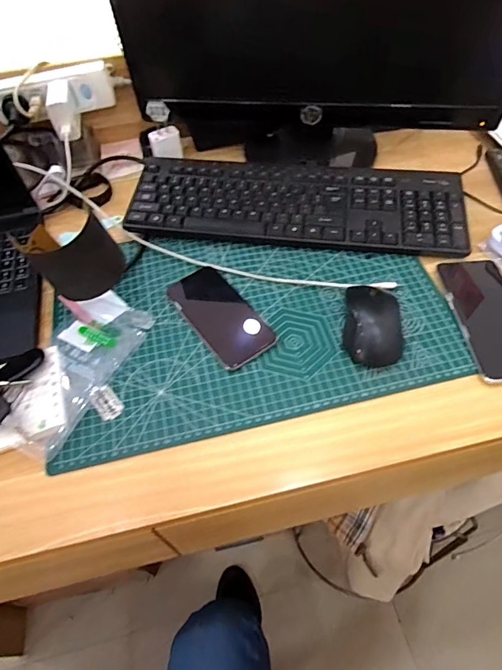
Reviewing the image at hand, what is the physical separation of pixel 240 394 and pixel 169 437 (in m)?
0.082

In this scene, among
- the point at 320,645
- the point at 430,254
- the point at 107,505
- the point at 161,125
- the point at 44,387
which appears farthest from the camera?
the point at 320,645

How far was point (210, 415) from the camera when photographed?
420 mm

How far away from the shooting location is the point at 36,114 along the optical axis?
0.574 meters

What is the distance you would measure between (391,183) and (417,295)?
17.1 centimetres

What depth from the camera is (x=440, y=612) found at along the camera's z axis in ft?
3.274

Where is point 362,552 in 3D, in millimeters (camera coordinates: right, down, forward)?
(157, 305, 600)

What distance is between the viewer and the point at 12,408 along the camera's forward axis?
42.1 centimetres

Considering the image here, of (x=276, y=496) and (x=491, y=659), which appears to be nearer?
(x=276, y=496)

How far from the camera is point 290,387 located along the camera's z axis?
1.428 ft

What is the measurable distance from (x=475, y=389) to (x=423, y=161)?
387 mm

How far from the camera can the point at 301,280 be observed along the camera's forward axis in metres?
0.514

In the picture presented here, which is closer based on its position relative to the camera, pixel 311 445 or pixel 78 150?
pixel 311 445

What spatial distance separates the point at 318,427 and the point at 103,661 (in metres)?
0.887

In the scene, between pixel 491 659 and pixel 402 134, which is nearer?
pixel 402 134

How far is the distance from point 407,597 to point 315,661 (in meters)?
0.240

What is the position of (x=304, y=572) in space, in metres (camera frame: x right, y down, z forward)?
(0.125, 0.555, 0.999)

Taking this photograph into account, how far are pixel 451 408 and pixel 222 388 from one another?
0.745 ft

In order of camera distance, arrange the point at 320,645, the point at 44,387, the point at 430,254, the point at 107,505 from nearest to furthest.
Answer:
the point at 107,505 < the point at 44,387 < the point at 430,254 < the point at 320,645

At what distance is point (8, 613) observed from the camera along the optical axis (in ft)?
3.023

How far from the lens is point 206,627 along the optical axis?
1.759 ft

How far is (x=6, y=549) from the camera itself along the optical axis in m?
0.360

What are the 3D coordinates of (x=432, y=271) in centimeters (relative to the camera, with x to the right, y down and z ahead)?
(21.8, -7.6, 51.2)
